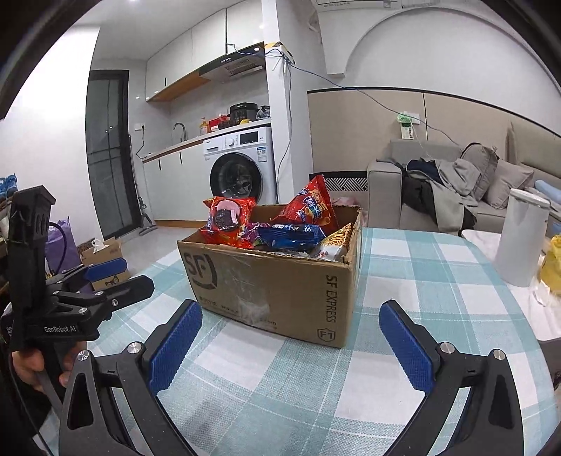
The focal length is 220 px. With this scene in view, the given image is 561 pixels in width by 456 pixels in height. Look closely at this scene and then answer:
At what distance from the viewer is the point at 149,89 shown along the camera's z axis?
1.90 m

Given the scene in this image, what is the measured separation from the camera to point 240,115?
173.1cm

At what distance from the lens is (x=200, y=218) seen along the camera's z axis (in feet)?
7.26

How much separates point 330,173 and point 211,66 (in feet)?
5.72

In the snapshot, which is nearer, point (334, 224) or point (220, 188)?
point (334, 224)

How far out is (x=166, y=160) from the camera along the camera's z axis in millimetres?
2074

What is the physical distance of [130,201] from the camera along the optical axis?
224.0cm

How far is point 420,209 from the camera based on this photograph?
1.11m

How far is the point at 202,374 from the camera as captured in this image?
0.19m

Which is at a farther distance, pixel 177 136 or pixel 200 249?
pixel 177 136

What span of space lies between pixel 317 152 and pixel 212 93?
151.4cm

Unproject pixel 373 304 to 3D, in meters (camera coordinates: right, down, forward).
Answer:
(0.117, 0.088, 0.279)

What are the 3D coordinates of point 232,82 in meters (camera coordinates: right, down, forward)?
(-0.655, -1.825, 1.892)

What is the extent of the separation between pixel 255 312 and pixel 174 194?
2.47 metres

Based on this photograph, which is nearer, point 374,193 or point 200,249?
point 200,249

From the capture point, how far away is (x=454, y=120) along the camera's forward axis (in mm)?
1345

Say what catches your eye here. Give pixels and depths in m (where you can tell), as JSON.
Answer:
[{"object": "checked tablecloth", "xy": [421, 267], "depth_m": 0.348}, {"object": "white cylindrical bin", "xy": [522, 235]}, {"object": "brown SF cardboard box", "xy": [281, 284], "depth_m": 0.204}]

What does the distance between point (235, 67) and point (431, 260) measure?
242.9 cm
